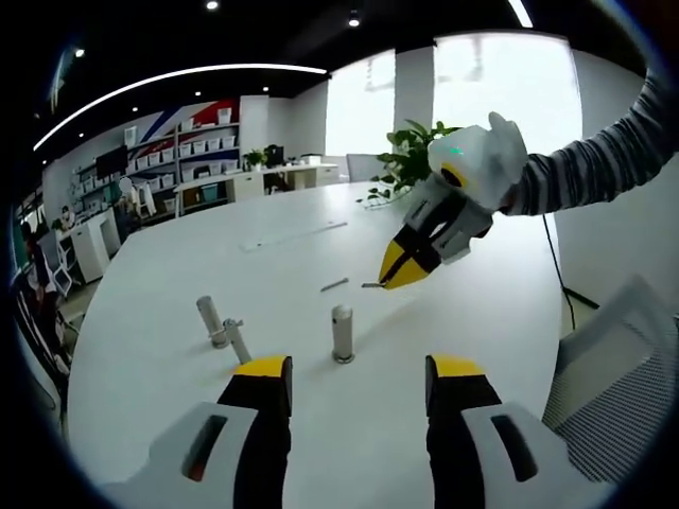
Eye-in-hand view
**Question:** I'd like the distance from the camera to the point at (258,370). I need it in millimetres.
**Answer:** Roughly 85 millimetres from the viewpoint.

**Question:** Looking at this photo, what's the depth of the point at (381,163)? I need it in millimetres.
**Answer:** I'd estimate 1803 millimetres.

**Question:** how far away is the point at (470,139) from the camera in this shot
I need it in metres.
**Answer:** I'd estimate 0.133 metres.

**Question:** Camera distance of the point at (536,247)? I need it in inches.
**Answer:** About 21.2 inches.

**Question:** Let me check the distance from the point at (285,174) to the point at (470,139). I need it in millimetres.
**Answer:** Roughly 4202 millimetres.

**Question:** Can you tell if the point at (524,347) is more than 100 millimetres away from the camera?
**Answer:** Yes.

